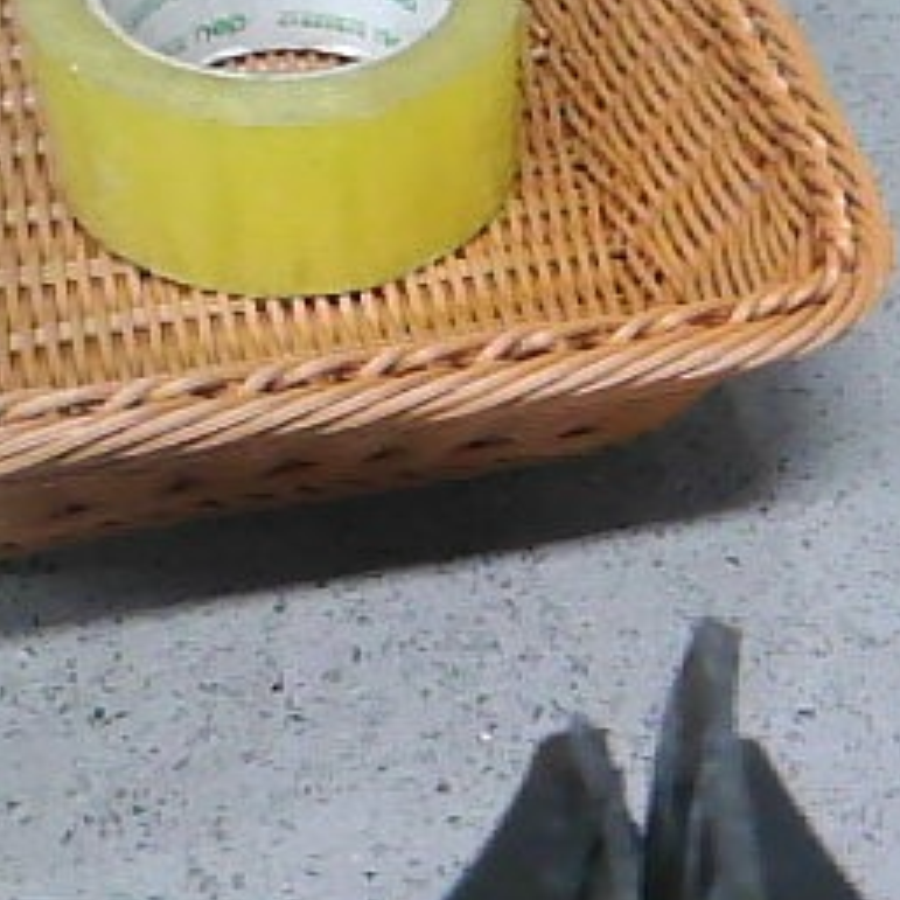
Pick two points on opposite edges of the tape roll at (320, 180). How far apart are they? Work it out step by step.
Actual size: about 10.3 cm
Edge pixels: (33, 70), (520, 70)
Apparent size = 520 - 33 = 487 px
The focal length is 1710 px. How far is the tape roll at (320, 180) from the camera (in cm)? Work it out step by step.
Distance from the camera = focal length * actual size / apparent size = 1710 * 10.3 / 487 = 36.2 cm
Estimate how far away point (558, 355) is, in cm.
30.9
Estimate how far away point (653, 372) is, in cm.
31.4
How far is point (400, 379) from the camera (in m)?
0.302
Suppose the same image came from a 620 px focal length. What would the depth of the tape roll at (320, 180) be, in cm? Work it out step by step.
Distance from the camera = focal length * actual size / apparent size = 620 * 10.3 / 487 = 13.1 cm
